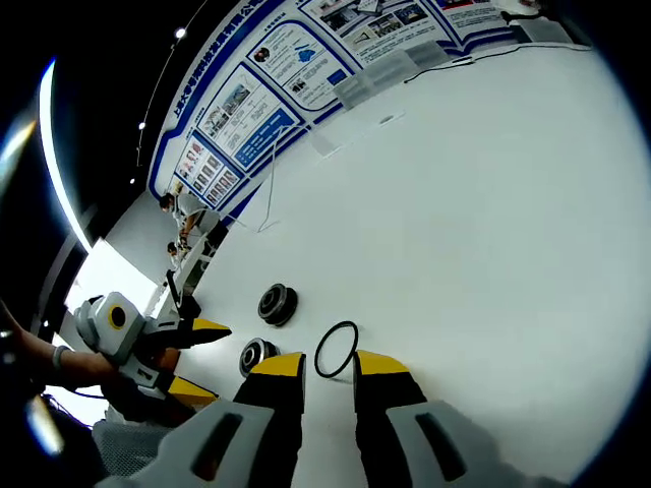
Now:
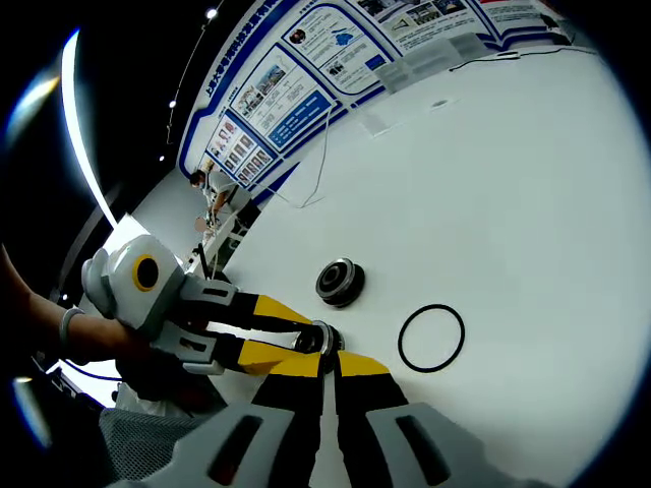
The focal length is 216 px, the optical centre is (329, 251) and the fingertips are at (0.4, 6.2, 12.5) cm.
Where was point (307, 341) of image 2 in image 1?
[249, 355]
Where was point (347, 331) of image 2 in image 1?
[282, 346]
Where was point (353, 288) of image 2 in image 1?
[286, 308]
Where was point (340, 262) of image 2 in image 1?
[275, 287]
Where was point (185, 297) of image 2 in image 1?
[147, 332]
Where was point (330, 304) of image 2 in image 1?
[269, 323]
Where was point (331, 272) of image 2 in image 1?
[268, 296]
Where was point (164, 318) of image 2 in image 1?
[131, 350]
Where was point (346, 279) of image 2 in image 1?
[279, 301]
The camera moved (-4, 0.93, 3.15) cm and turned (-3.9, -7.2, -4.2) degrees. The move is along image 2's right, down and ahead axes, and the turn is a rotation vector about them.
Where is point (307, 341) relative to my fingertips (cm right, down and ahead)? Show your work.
Match in image 1: (249, 355)
Lens distortion: too large to triangulate
Depth ≈ 15.2 cm
Right of the camera ≈ -1.6 cm
Down from the camera ≈ 6.7 cm
From the fingertips = (right, down, depth) − fingertips = (-1.6, 6.7, 15.2) − (0.4, 6.2, 12.5) = (-2.0, 0.5, 2.7) cm
Would closing now pinch that exact spot? no
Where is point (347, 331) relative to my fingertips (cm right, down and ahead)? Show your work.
Match in image 1: (282, 346)
Lens distortion: too large to triangulate
Depth ≈ 16.1 cm
Right of the camera ≈ 1.4 cm
Down from the camera ≈ 6.3 cm
From the fingertips = (right, down, depth) − fingertips = (1.4, 6.3, 16.1) − (0.4, 6.2, 12.5) = (1.0, 0.1, 3.6) cm
Would closing now pinch that exact spot? no
